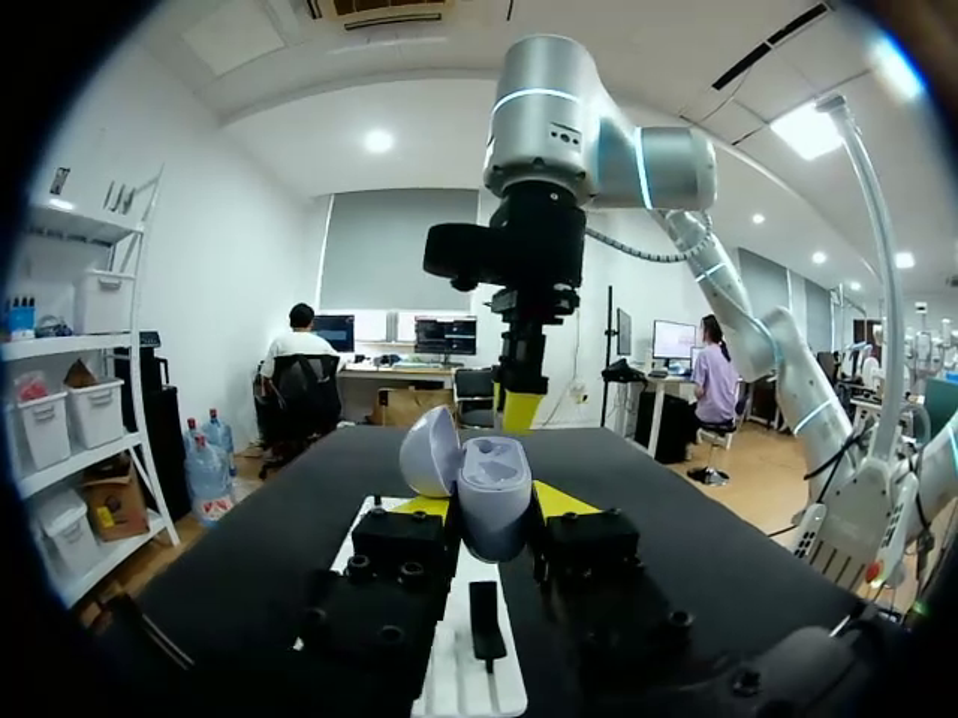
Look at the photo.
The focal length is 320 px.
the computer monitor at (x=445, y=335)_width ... 32.5 cm
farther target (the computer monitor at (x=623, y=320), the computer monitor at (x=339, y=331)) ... The computer monitor at (x=339, y=331)
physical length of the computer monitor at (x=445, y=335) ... 53.7 cm
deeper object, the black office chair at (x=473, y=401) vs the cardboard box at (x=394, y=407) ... The black office chair
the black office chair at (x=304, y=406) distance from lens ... 156.8 cm
